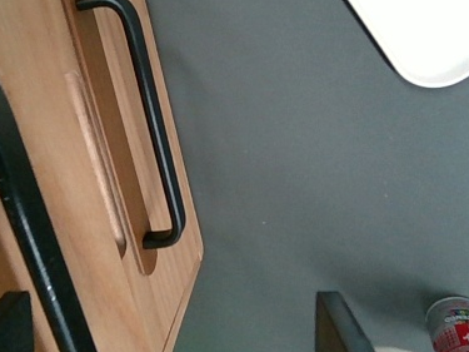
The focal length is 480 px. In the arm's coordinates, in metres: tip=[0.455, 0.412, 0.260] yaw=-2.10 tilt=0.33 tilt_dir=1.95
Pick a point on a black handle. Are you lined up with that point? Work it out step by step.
Black handle: at (115, 3)
Spot straight below the gripper: (254, 76)
Error right in the image ≈ -0.067 m
Error up in the image ≈ 0.075 m
Image right, in the arm's axes = (cos(yaw), sin(yaw)) = (cos(-2.10), sin(-2.10)) = (-0.505, -0.863)
Image up, in the arm's axes = (-sin(yaw), cos(yaw)) = (0.863, -0.505)
Move = error right * image right + error up * image up = -0.067 * (-0.505, -0.863) + 0.075 * (0.863, -0.505) = (0.099, 0.020) m
New position = tip + move = (0.455, 0.412) + (0.099, 0.020) = (0.554, 0.432) m
Distance to move = sqrt(0.099^2 + 0.020^2) = 0.101 m
Lined up (within 0.02 m)? 0.101 >= 0.02, so no
